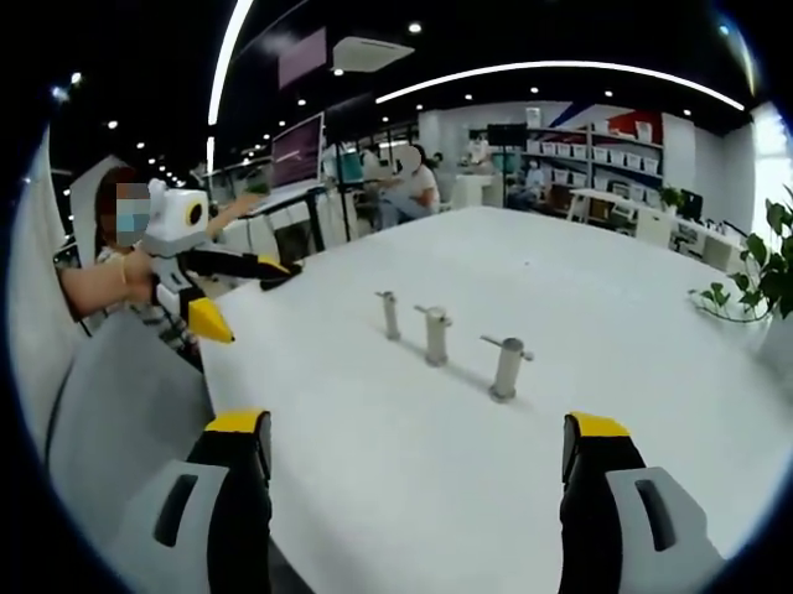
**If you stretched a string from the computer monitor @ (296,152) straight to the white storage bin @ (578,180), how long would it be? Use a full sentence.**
The vector from the computer monitor @ (296,152) to the white storage bin @ (578,180) has a length of 5.110 meters.

